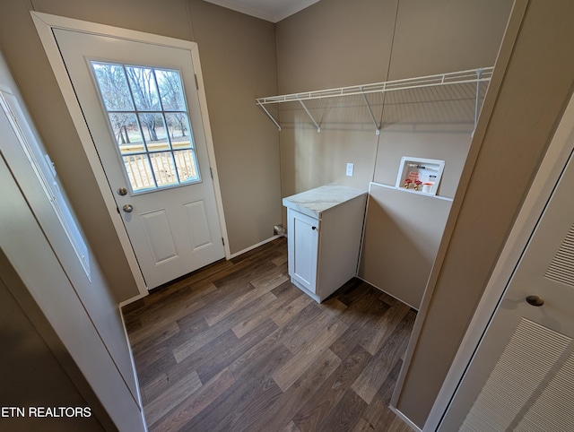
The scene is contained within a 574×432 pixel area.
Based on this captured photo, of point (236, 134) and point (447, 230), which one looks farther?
point (236, 134)

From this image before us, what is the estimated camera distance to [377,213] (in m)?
1.88

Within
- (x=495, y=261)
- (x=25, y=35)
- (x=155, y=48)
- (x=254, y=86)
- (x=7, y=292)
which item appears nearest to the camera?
(x=7, y=292)

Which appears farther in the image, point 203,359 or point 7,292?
point 203,359

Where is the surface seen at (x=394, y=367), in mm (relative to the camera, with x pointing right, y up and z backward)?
(708, -999, -1422)

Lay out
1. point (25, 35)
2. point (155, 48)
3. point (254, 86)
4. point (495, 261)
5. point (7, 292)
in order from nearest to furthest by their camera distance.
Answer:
point (7, 292) → point (495, 261) → point (25, 35) → point (155, 48) → point (254, 86)

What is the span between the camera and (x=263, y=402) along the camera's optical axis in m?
1.26

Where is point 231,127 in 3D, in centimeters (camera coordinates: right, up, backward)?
(-56, 90, -219)

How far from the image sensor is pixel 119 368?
987 mm

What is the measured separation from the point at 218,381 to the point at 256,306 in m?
0.62

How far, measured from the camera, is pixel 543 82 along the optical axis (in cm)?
55

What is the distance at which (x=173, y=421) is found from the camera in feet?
3.91

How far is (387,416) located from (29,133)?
237cm

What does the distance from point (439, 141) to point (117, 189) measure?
2374 millimetres

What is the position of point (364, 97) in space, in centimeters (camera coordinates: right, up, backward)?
(57, 87, -157)

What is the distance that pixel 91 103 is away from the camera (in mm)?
1489

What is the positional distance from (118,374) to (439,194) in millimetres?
2052

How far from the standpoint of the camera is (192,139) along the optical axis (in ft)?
6.44

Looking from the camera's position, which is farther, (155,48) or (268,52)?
(268,52)

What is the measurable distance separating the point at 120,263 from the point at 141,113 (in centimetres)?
125

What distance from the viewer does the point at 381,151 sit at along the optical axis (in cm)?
172

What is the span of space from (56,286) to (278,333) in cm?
141

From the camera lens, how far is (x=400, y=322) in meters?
1.73
